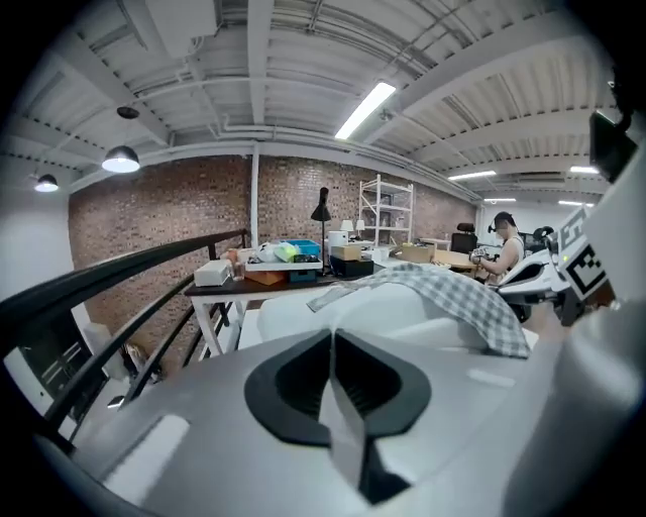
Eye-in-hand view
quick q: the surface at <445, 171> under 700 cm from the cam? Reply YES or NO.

YES.

